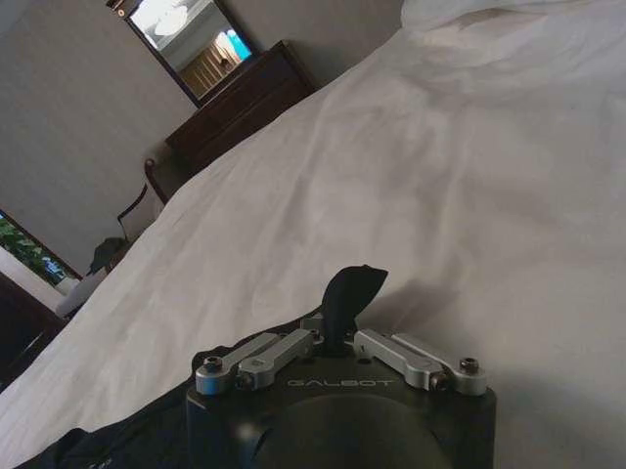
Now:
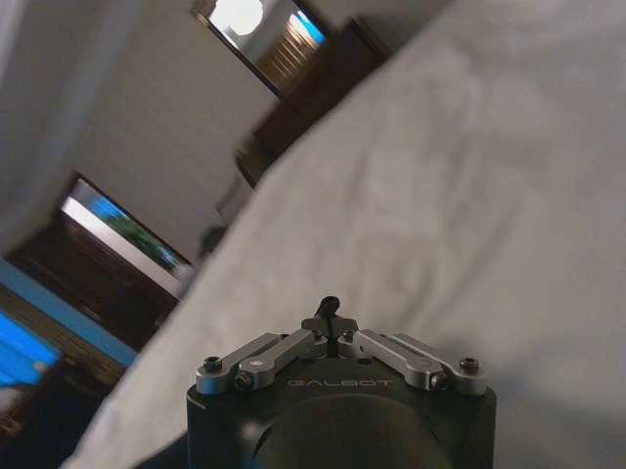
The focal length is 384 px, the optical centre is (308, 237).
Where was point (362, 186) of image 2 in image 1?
[302, 216]
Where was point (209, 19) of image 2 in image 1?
[131, 17]
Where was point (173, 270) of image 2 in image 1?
[59, 284]
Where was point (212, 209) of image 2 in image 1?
[113, 218]
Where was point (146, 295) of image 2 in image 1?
[20, 312]
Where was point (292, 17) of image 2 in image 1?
[220, 33]
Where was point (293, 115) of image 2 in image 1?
[214, 130]
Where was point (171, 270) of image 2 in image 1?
[56, 284]
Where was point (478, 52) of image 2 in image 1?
[432, 87]
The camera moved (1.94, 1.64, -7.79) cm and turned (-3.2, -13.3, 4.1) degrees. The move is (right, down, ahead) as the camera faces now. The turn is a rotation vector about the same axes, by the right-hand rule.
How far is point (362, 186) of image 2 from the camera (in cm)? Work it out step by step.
In image 1: (302, 216)
Lens distortion: small
Without the rotation = (302, 216) rotated by (3.2, 13.3, -4.1) degrees = (390, 191)
Shift in x = 390 - 362 = 28 px
Pixels from centre = 390 - 308 = 82 px
Depth = (focal length × move right - pixels from centre × move ahead) / shift = (384 × 1.94 - 82 × (-7.79)) / 28 = (744.96 - (-638.78)) / 28 = 1383.74 / 28 = 49.4 cm
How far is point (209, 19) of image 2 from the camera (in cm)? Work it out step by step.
In image 1: (131, 17)
Lens distortion: small
Without the rotation = (131, 17) rotated by (3.2, 13.3, -4.1) degrees = (212, 16)
Shift in x = 212 - 209 = 3 px, too small to triangulate
Estimated depth ≈ 314.9 cm
